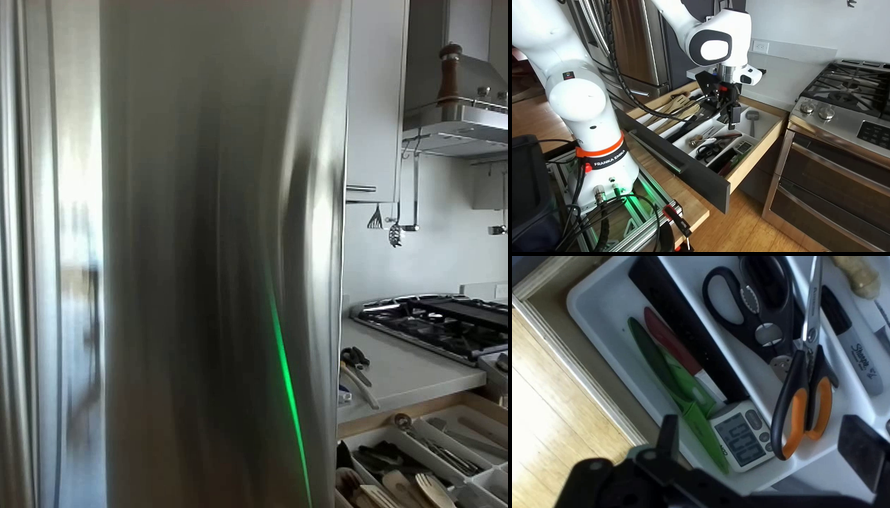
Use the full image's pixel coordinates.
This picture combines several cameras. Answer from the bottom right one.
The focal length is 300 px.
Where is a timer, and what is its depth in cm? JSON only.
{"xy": [741, 437], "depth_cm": 34.6}
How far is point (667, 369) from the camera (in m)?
0.319
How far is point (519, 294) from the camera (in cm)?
22.6
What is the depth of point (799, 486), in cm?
37.2
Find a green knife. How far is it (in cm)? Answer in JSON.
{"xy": [702, 434], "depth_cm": 34.5}
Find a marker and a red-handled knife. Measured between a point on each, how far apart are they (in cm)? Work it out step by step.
Marker: at (860, 353), depth ≈ 31.7 cm
Red-handled knife: at (672, 341), depth ≈ 31.7 cm
Offset across the image ≈ 19.9 cm
Depth offset = 31.7 - 31.7 = 0.0 cm
Total distance = sqrt(offset across the image^2 + depth offset^2) = sqrt(19.9^2 + 0.0^2) = 19.9 cm
